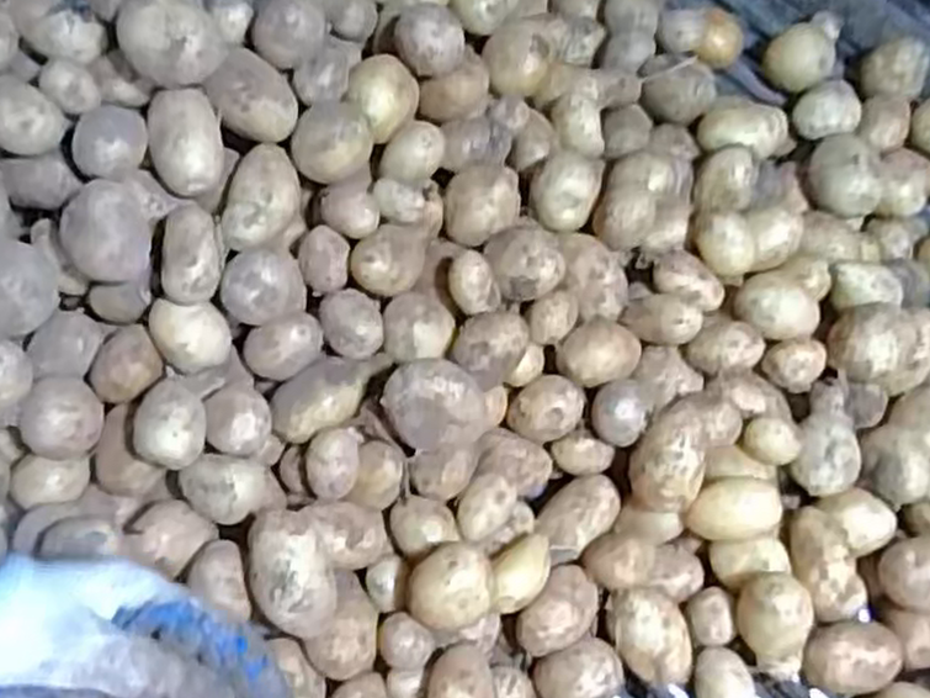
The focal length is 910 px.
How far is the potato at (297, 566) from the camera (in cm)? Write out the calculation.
Edge pixels: (292, 510), (293, 636)
True size ≈ 6.6 cm
Apparent size = √((293 − 292)² + (636 − 510)²) = 126 px
Depth = focal length × true size ÷ apparent size = 910 × 6.6 ÷ 126 = 47.7 cm
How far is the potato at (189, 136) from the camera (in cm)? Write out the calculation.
Edge pixels: (185, 88), (185, 197)
True size ≈ 6.2 cm
Apparent size = 197 − 88 = 109 px
Depth = focal length × true size ÷ apparent size = 910 × 6.2 ÷ 109 = 51.8 cm
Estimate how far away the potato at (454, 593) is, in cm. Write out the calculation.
Edge pixels: (449, 543), (449, 633)
True size ≈ 4.8 cm
Apparent size = 633 − 543 = 90 px
Depth = focal length × true size ÷ apparent size = 910 × 4.8 ÷ 90 = 48.5 cm
